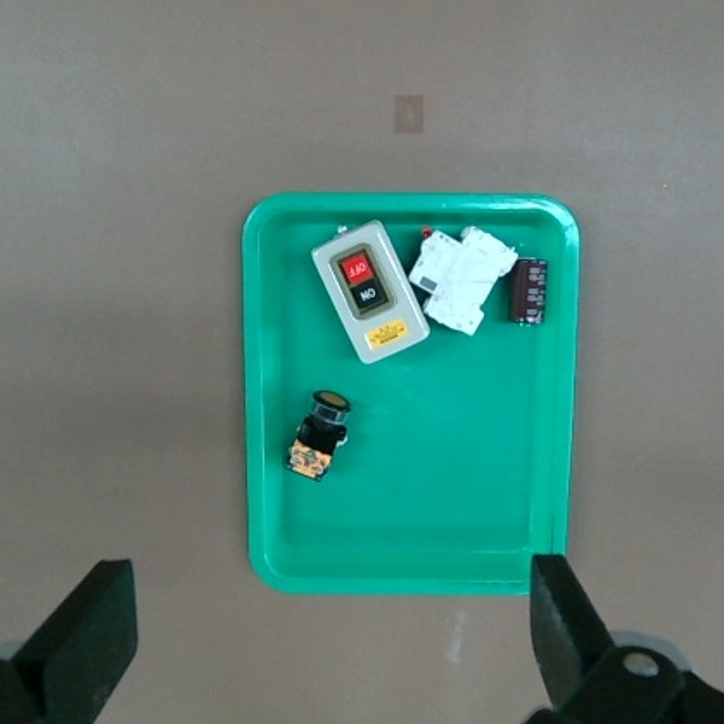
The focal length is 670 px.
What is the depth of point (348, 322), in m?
0.504
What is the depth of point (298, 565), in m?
0.568
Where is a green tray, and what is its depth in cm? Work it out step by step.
Location: (439, 498)
Edges: (410, 194), (410, 591)
Size in pixels = 591 − 194 = 397 px
True size ≈ 32.8 cm
Distance from the camera = focal length × true size / size in pixels = 670 × 32.8 / 397 = 55.4 cm
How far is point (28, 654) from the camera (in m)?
0.115
